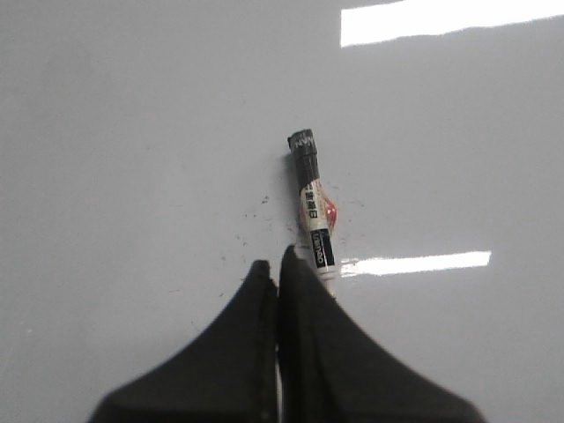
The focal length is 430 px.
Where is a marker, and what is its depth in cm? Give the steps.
Location: (318, 211)
Endpoints: (304, 129), (328, 279)
Apparent span = √((328 − 304)² + (279 − 129)²) = 152 px
Real span ≈ 11.6 cm
Depth = focal length × real span ÷ apparent span = 430 × 11.6 ÷ 152 = 32.8 cm
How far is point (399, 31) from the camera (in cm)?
38.5
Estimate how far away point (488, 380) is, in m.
0.32
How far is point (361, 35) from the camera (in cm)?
38.7
